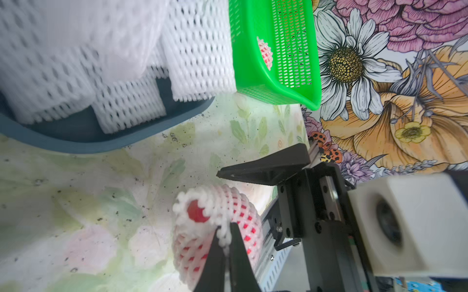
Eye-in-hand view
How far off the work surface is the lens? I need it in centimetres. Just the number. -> 18.8
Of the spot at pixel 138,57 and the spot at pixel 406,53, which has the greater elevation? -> spot at pixel 406,53
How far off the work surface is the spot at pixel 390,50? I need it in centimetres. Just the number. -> 22.4
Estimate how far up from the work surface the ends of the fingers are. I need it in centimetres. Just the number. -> 11.6
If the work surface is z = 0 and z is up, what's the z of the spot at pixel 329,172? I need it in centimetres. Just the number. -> 14.8
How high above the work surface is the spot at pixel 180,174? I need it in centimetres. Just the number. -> 0.0
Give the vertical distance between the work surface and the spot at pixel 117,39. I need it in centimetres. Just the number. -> 9.3
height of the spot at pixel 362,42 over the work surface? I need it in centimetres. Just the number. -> 17.3
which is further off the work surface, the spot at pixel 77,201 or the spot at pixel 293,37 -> spot at pixel 293,37
